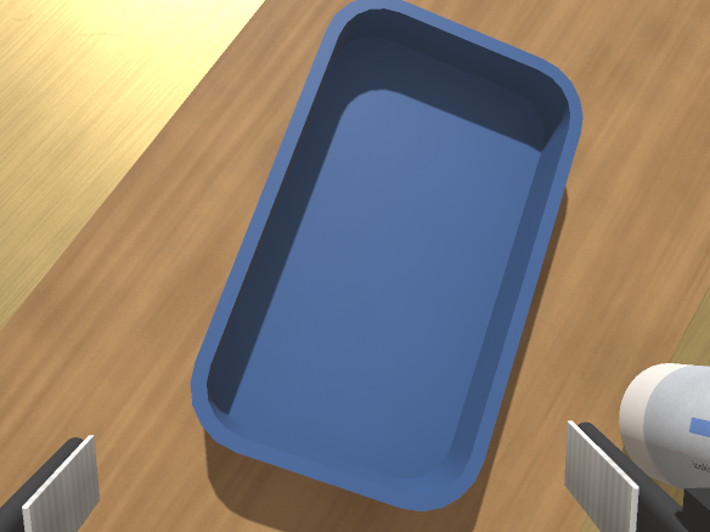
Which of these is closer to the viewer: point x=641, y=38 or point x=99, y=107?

point x=99, y=107

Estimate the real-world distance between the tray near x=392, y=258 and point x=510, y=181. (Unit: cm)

6.1cm

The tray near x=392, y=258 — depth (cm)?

21.6cm

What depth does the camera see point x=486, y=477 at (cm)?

21.5cm

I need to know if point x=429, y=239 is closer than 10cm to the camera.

nope

